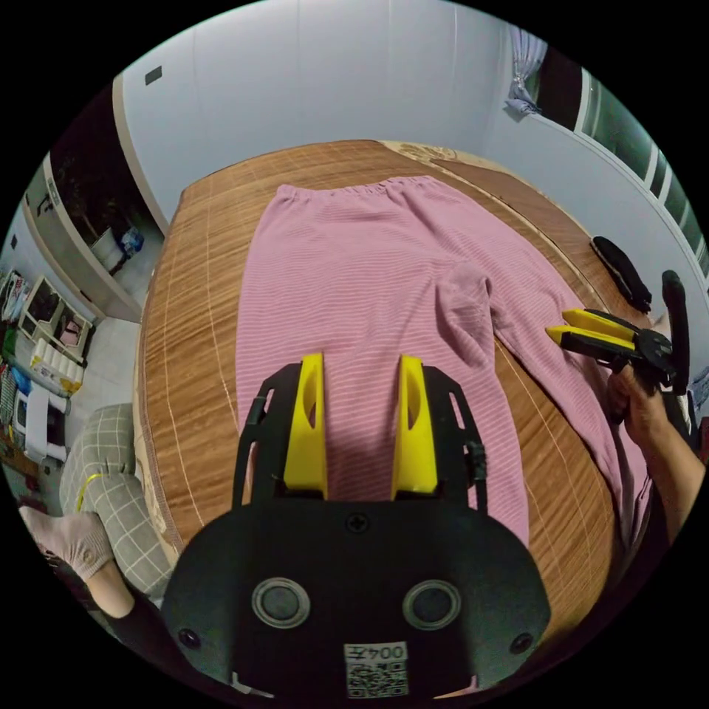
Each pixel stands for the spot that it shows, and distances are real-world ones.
line length point (255, 258) to point (388, 282) - 18 cm.
point (176, 392) depth value - 17 cm.
point (388, 282) depth (from camera) - 22 cm.
distance camera to point (255, 258) - 24 cm.
point (473, 243) depth value - 25 cm.
